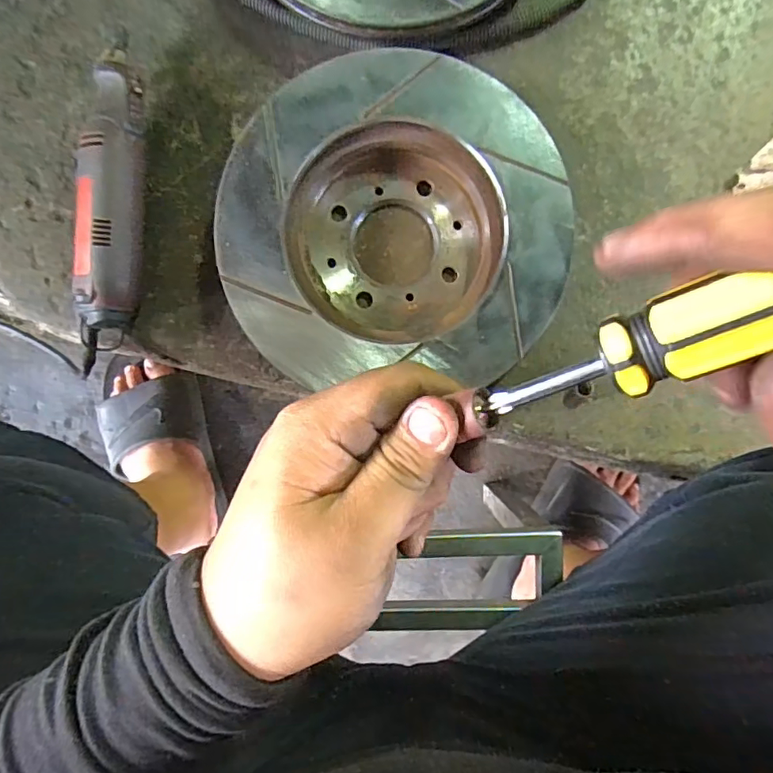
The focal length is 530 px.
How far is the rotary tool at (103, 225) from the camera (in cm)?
39.7
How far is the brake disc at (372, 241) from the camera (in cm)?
39.7
